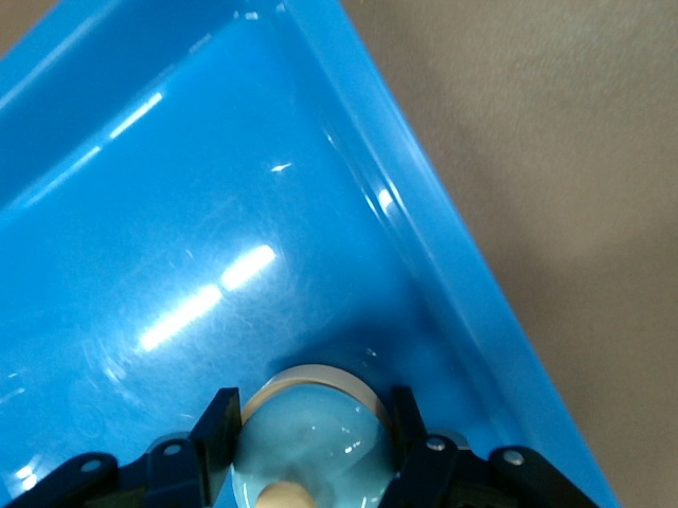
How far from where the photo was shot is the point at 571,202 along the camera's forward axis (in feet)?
0.445

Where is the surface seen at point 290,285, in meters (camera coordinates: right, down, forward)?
(-0.020, 0.011, 0.159)

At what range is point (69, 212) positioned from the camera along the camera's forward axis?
179mm

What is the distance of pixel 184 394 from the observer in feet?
0.584

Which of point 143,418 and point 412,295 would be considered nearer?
point 412,295

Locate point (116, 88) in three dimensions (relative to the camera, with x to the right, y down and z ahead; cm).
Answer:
(-8.7, -6.5, 15.7)

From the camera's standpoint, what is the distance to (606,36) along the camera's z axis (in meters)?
0.127

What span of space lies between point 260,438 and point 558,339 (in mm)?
106

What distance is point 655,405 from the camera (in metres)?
0.138

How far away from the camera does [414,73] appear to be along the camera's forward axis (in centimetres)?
14.2

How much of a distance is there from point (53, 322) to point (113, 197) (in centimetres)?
6.9

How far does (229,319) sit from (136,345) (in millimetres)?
49

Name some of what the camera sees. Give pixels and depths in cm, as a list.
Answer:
- blue bell (307, 456): 11.7 cm

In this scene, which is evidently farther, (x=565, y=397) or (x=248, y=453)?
(x=565, y=397)

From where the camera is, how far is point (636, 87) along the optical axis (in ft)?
0.417

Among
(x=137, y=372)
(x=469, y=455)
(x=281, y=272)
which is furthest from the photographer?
(x=137, y=372)

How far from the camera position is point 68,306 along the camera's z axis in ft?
0.610

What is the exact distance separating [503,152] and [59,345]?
209 millimetres
